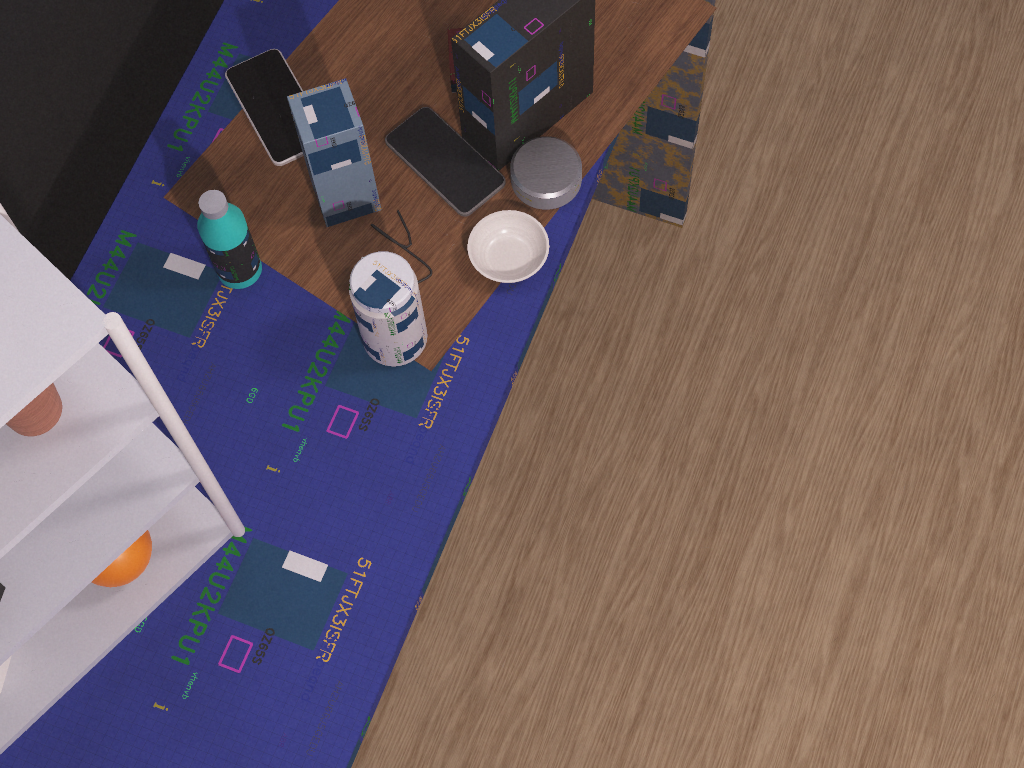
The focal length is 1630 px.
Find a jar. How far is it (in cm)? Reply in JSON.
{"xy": [388, 308], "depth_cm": 172.6}
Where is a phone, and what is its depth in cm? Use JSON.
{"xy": [268, 102], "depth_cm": 199.8}
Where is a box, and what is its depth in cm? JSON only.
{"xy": [522, 71], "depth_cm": 181.9}
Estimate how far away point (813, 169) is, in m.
3.01
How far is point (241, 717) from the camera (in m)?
1.71
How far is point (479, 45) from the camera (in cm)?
178.0
